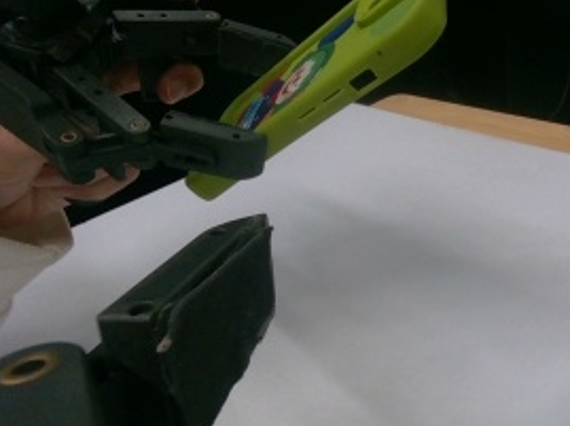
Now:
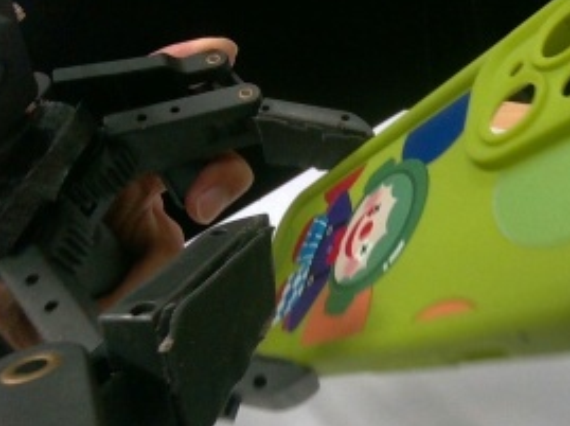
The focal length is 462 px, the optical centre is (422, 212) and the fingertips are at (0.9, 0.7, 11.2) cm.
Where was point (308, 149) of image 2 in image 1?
[251, 55]
